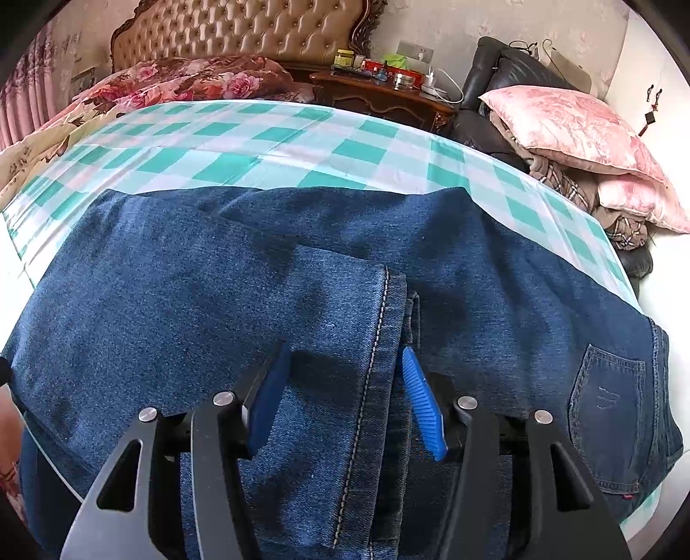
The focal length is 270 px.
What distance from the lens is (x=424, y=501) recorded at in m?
0.082

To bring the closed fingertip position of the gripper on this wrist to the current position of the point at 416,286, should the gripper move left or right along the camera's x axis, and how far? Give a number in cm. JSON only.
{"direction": "right", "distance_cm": 3.9}

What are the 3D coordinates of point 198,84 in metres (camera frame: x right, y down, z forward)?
(-0.511, -0.685, 0.601)

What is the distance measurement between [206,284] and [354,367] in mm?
90

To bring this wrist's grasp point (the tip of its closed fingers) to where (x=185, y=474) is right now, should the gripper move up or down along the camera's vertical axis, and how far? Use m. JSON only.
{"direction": "down", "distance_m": 0.039}

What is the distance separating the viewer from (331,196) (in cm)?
18.8

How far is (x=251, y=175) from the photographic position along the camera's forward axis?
8.99 inches

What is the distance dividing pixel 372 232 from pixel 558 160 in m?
0.663

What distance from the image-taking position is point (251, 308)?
128 mm

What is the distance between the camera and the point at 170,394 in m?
0.093

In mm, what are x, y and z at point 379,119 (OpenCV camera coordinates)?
(57, -286, 395)

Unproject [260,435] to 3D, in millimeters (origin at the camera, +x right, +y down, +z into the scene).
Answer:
(-26, 46, 68)

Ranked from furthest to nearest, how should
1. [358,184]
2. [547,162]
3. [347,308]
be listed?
[547,162]
[358,184]
[347,308]

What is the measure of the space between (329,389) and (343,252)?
81mm

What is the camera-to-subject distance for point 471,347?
0.132 meters

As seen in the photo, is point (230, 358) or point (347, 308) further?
point (347, 308)

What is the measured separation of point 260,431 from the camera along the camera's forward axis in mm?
68

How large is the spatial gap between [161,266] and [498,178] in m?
0.425

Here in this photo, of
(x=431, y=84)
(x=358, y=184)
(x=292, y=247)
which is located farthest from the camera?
(x=431, y=84)

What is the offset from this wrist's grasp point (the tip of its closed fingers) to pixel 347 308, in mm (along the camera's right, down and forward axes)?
(-1, -24, 2)

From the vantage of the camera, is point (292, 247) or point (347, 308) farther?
point (292, 247)

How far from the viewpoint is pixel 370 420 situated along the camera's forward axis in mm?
98

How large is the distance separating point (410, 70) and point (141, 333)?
145.4 centimetres

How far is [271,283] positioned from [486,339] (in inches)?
4.94

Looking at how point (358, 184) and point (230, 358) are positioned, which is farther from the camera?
point (358, 184)

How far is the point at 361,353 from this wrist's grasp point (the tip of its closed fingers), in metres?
0.014

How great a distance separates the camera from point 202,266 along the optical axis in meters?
0.137
